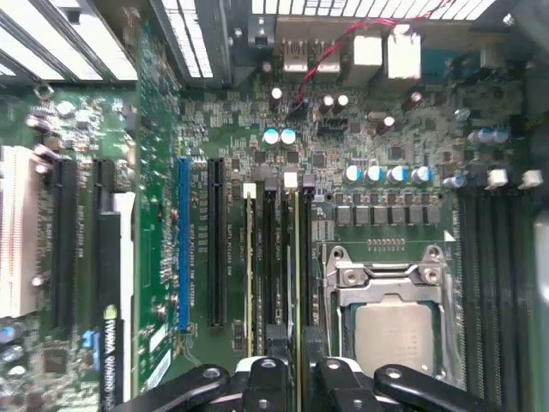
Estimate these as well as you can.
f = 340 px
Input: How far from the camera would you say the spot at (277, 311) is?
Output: 18.6 cm
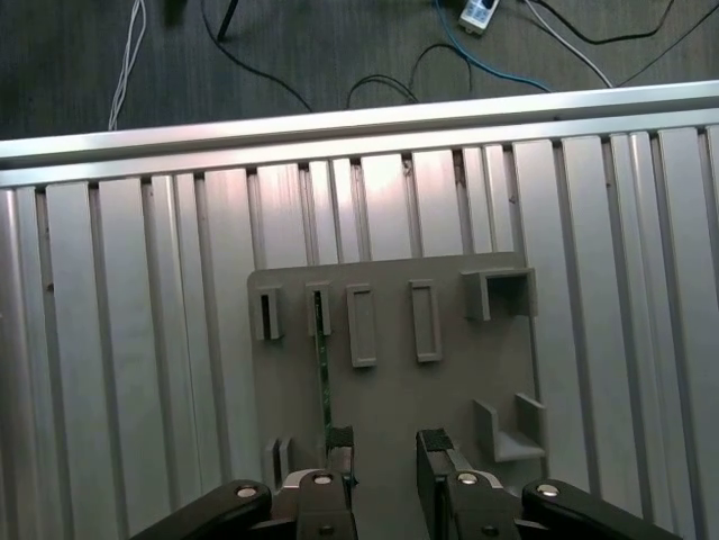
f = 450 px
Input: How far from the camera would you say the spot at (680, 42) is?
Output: 124.6 cm
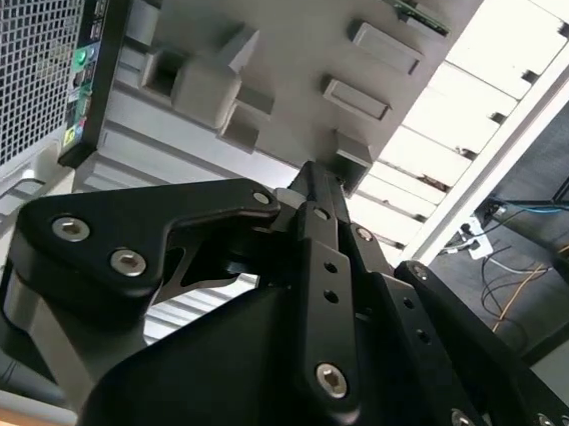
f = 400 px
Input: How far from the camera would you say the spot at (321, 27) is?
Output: 30.5 cm
